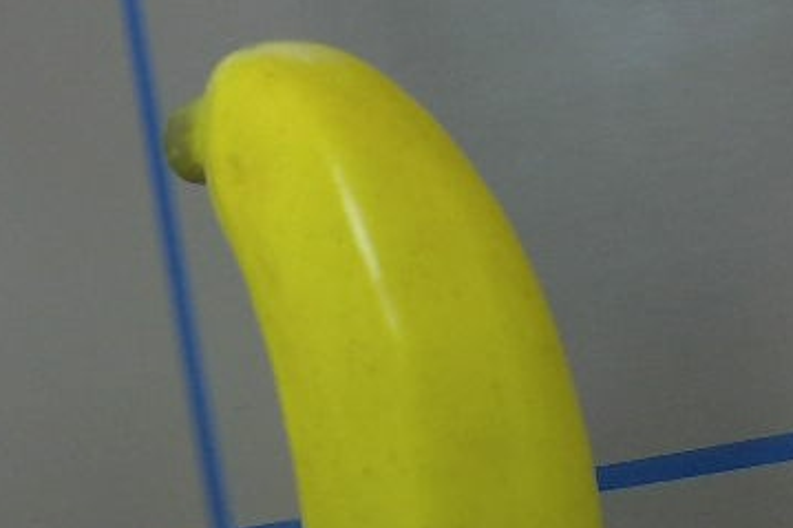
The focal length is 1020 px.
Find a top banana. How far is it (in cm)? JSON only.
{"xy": [440, 456], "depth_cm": 13.0}
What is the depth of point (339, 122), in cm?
14.8
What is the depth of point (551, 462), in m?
0.13
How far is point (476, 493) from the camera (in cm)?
12.9
